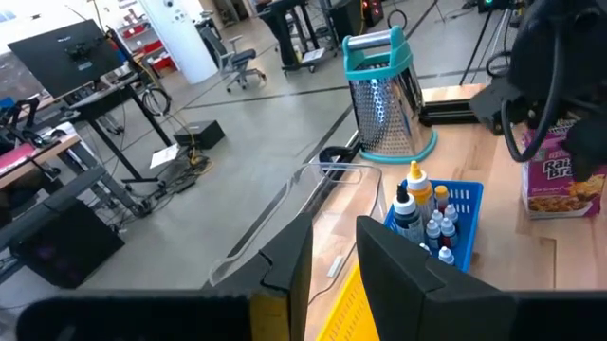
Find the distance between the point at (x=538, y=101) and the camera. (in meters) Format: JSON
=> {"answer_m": 0.285}
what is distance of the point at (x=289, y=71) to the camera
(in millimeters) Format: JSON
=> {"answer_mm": 4449}
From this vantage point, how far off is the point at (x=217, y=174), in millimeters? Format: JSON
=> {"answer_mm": 2784}
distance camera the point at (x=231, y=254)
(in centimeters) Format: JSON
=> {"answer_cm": 187.1}
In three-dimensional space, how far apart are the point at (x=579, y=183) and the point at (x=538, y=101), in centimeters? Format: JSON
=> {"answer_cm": 15.3}
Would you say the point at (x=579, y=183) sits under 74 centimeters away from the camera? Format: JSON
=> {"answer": true}
